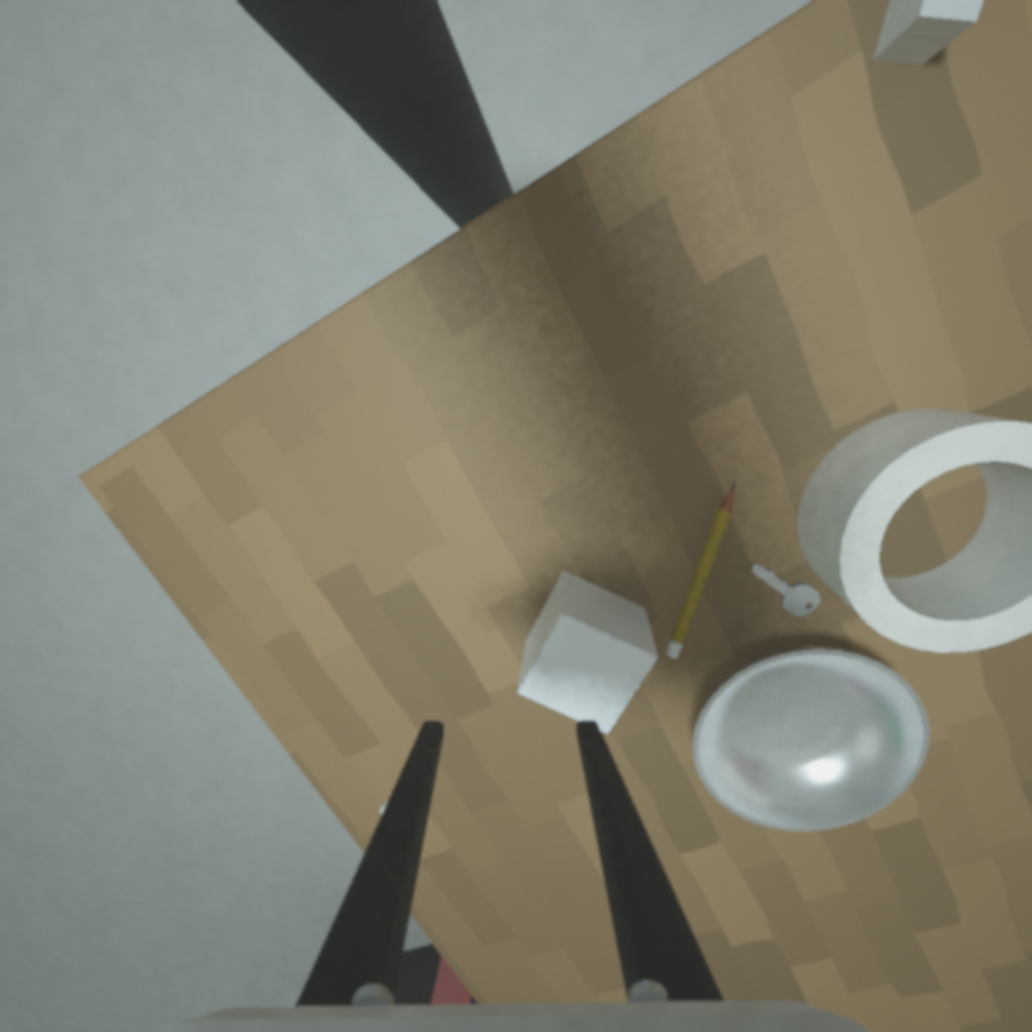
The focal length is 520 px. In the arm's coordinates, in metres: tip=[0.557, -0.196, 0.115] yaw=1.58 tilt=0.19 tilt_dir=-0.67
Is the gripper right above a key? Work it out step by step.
Key: pixel (791, 594)
Spot straight below the gripper: (542, 538)
Gap right in the image ≈ 0.141 m
Gap up in the image ≈ -0.026 m
Image right, in the arm's axes = (cos(yaw), sin(yaw)) = (cos(1.58), sin(1.58)) = (-0.009, 1.000)
Image up, in the arm's axes = (-sin(yaw), cos(yaw)) = (-1.000, -0.009)
Move = gap right × image right + gap up × image up = 0.141 × (-0.009, 1.000) + (-0.026) × (-1.000, -0.009) = (0.025, 0.141) m
Goal = tip + move = (0.557, -0.196) + (0.025, 0.141) = (0.582, -0.055) m
Length of the move = √(0.025² + 0.141²) = 0.143 m
Lined up (within 0.02 m)? 0.143 ≥ 0.02, so no
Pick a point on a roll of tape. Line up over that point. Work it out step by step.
Roll of tape: pixel (874, 487)
Spot straight below the gripper: (542, 538)
Gap right in the image ≈ 0.146 m
Gap up in the image ≈ 0.049 m
Image right, in the arm's axes = (cos(yaw), sin(yaw)) = (cos(1.58), sin(1.58)) = (-0.009, 1.000)
Image up, in the arm's axes = (-sin(yaw), cos(yaw)) = (-1.000, -0.009)
Move = gap right × image right + gap up × image up = 0.146 × (-0.009, 1.000) + 0.049 × (-1.000, -0.009) = (-0.050, 0.146) m
Goal = tip + move = (0.557, -0.196) + (-0.050, 0.146) = (0.507, -0.050) m
Length of the move = √((-0.050)² + 0.146²) = 0.154 m
Lined up already (within 0.02 m)? 0.154 ≥ 0.02, so no
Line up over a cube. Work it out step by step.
Cube: pixel (586, 653)
Spot straight below the gripper: (542, 538)
Gap right in the image ≈ 0.027 m
Gap up in the image ≈ -0.040 m
Image right, in the arm's axes = (cos(yaw), sin(yaw)) = (cos(1.58), sin(1.58)) = (-0.009, 1.000)
Image up, in the arm's axes = (-sin(yaw), cos(yaw)) = (-1.000, -0.009)
Move = gap right × image right + gap up × image up = 0.027 × (-0.009, 1.000) + (-0.040) × (-1.000, -0.009) = (0.040, 0.027) m
Goal = tip + move = (0.557, -0.196) + (0.040, 0.027) = (0.597, -0.169) m
Length of the move = √(0.040² + 0.027²) = 0.048 m
Lined up already (within 0.02 m)? 0.048 ≥ 0.02, so no
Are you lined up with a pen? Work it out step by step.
Pen: pixel (701, 574)
Spot straight below the gripper: (542, 538)
Gap right in the image ≈ 0.090 m
Gap up in the image ≈ -0.015 m
Image right, in the arm's axes = (cos(yaw), sin(yaw)) = (cos(1.58), sin(1.58)) = (-0.009, 1.000)
Image up, in the arm's axes = (-sin(yaw), cos(yaw)) = (-1.000, -0.009)
Move = gap right × image right + gap up × image up = 0.090 × (-0.009, 1.000) + (-0.015) × (-1.000, -0.009) = (0.014, 0.090) m
Goal = tip + move = (0.557, -0.196) + (0.014, 0.090) = (0.571, -0.106) m
Length of the move = √(0.014² + 0.090²) = 0.091 m
Lined up (within 0.02 m)? 0.091 ≥ 0.02, so no
